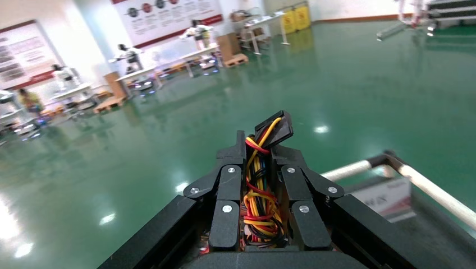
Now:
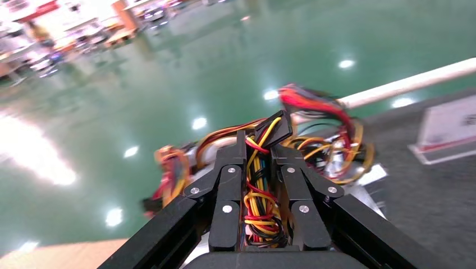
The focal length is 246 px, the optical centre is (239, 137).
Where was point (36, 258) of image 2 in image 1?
out of view
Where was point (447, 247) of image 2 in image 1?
out of view
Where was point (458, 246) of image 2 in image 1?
out of view
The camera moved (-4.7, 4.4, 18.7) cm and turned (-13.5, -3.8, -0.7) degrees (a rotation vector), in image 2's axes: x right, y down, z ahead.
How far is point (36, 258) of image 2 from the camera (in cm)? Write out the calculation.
Same point in image 1: out of view, so can't triangulate
Depth by eye ≈ 49.8 cm
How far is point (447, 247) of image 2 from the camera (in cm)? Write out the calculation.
Same point in image 1: out of view, so can't triangulate
Depth by eye ≈ 33.3 cm
